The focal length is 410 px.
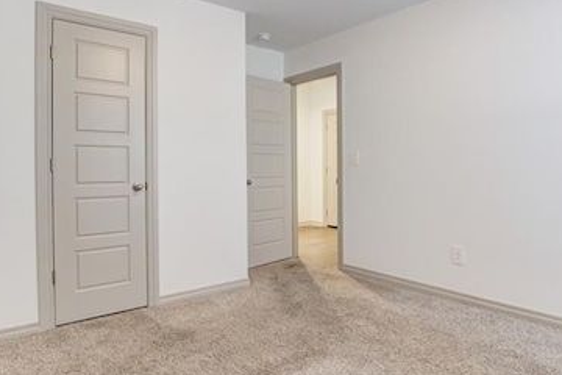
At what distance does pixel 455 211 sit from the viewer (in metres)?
3.19

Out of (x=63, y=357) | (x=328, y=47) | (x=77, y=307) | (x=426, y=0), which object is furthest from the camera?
(x=328, y=47)

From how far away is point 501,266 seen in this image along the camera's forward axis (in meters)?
2.92

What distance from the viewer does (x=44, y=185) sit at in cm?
259

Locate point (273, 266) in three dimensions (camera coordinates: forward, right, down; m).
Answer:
(4.37, -0.07, 0.82)

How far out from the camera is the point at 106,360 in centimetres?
223

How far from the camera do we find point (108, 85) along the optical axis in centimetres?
284

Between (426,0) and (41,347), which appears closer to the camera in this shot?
(41,347)

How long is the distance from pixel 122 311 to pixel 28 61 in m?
1.75

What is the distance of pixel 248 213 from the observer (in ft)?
14.2

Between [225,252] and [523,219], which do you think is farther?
[225,252]

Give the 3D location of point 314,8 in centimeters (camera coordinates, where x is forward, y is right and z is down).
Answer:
(340, 28, -149)

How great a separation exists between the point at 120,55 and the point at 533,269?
10.4 ft

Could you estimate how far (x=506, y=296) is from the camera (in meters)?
2.90

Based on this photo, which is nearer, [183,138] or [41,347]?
[41,347]

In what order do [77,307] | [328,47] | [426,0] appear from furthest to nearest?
[328,47], [426,0], [77,307]

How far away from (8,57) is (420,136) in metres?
2.95

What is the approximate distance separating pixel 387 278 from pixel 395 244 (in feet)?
1.04

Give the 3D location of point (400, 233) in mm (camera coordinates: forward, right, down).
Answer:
(3583, 1038, 394)

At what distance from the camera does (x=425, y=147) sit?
3.37 metres

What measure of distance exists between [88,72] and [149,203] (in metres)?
0.99

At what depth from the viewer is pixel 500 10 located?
286 cm

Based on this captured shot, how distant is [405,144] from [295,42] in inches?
67.1
